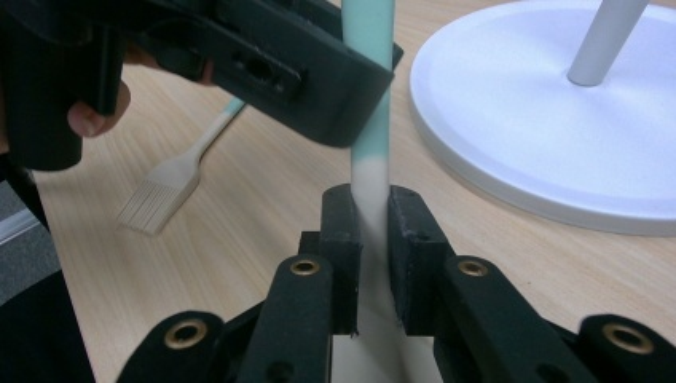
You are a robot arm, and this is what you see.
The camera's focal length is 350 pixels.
[request] Of the spot at pixel column 547, row 85 and the spot at pixel column 656, row 138, which sits deeper in the scene?
[reply] the spot at pixel column 547, row 85
[request] what depth is the spot at pixel column 635, row 134 at
Roughly is fine.
[reply] 18 centimeters
[request] Compute the depth of the pastry brush at column 161, row 198 in camera coordinates. Roughly is fine.
[reply] 20 centimeters
[request] Of the spot at pixel column 530, row 229 and the spot at pixel column 289, row 206, which one is farther from the camera?
[reply] the spot at pixel column 289, row 206
[request] What is the depth value of the spot at pixel column 117, row 240? Roughly is fine.
[reply] 19 centimeters
[request] If you measured straight from the pastry brush at column 161, row 198 to the spot at pixel column 289, row 206 with a ruler, what would you get? Roughly is fine.
[reply] 7 centimeters
[request] Measure the straight-line distance from the spot at pixel column 117, row 240 to the spot at pixel column 547, row 85. Roughly is fine.
[reply] 27 centimeters
